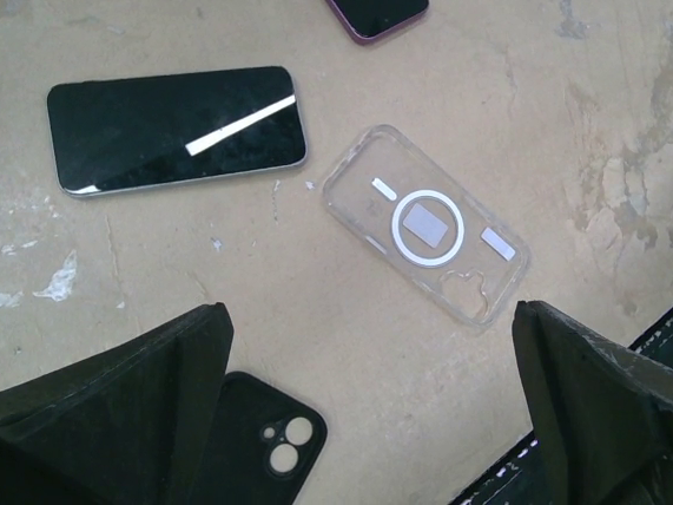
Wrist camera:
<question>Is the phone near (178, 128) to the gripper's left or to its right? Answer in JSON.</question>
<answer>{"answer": "left"}</answer>
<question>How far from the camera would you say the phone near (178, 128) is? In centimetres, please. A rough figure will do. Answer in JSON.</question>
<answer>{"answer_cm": 31}</answer>
